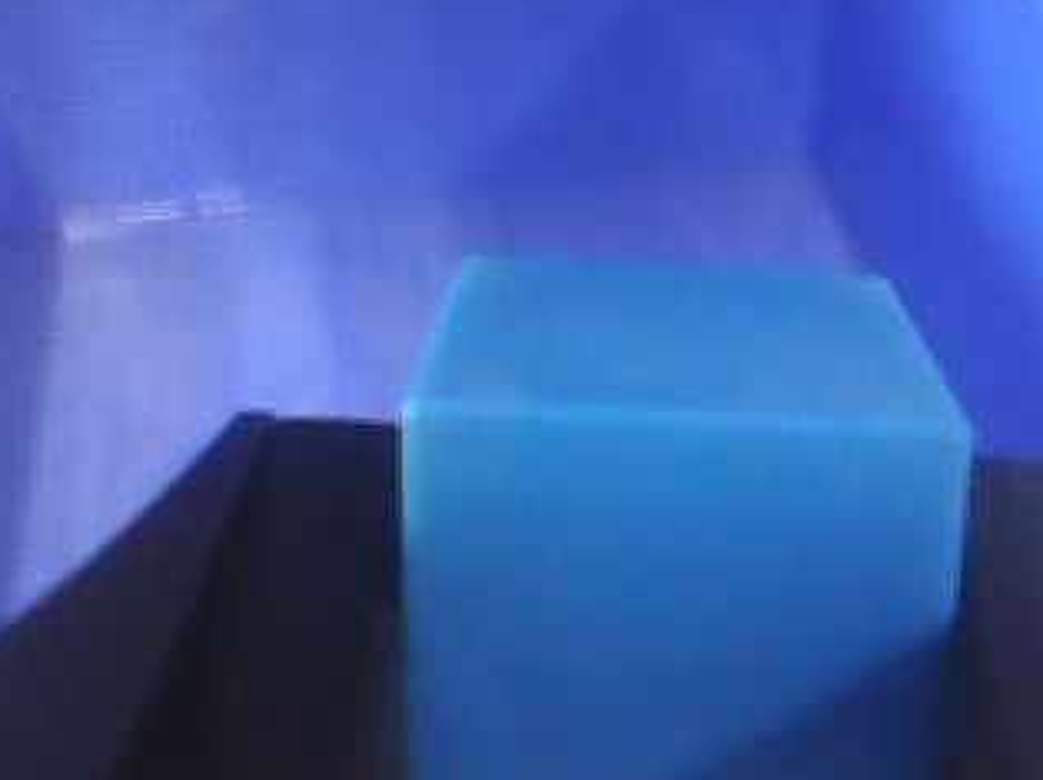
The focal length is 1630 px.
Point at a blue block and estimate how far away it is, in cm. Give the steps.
Position in the image: (682, 612)
Edges: (406, 576), (957, 602)
Apparent span = √((957 − 406)² + (602 − 576)²) = 552 px
Actual span ≈ 3.3 cm
Depth = focal length × actual span ÷ apparent span = 1630 × 3.3 ÷ 552 = 9.7 cm
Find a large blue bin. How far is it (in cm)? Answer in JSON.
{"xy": [114, 147], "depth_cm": 56.0}
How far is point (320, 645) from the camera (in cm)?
9.0
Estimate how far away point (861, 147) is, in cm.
55.2
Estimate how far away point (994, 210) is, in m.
0.446
